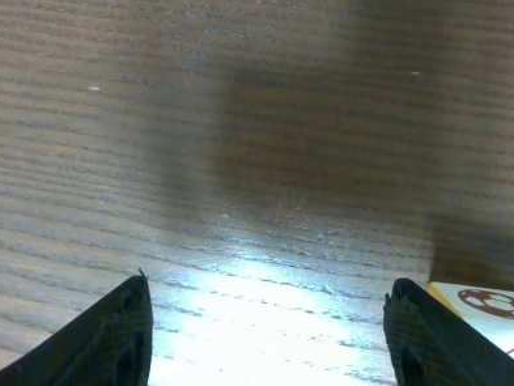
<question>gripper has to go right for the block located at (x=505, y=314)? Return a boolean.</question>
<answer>true</answer>
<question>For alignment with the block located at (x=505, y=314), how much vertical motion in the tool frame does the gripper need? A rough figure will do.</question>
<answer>down 16 mm</answer>
